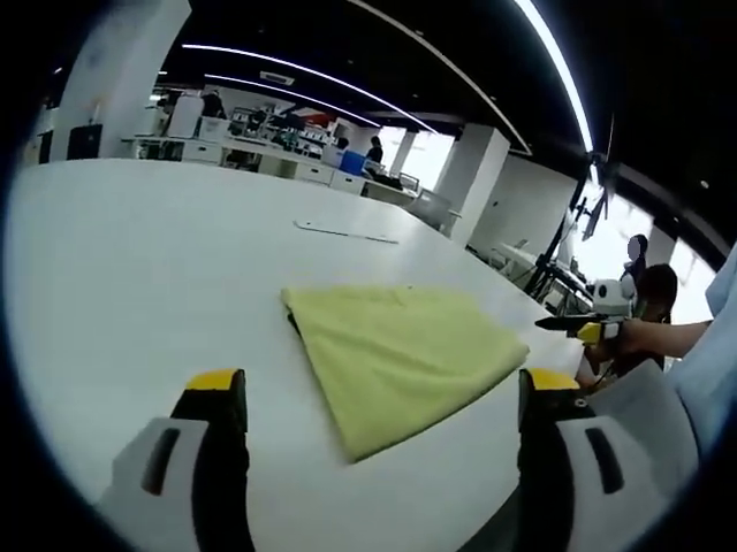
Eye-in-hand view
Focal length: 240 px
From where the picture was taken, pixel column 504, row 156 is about 408.3 centimetres away.
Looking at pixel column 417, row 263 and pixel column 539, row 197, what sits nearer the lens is pixel column 417, row 263.
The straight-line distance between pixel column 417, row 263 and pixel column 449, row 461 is 46.9 centimetres.
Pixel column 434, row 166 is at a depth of 546.2 centimetres.
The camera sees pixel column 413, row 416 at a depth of 19.3 centimetres.
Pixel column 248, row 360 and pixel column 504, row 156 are 530.3 centimetres apart.
